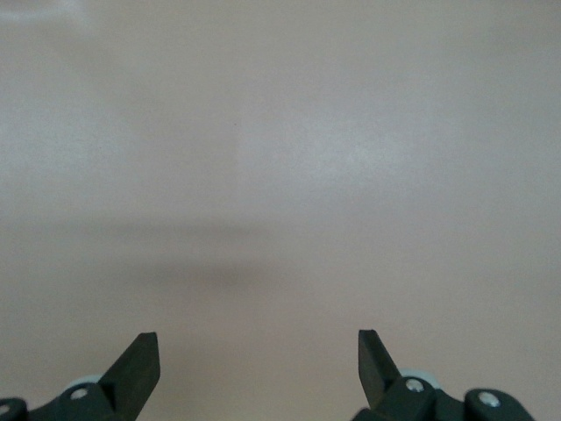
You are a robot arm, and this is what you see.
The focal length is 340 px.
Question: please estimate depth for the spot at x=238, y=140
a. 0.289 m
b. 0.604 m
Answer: b

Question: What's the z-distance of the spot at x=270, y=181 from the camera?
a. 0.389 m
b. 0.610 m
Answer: b

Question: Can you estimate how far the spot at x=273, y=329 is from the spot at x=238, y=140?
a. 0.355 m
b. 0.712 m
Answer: a

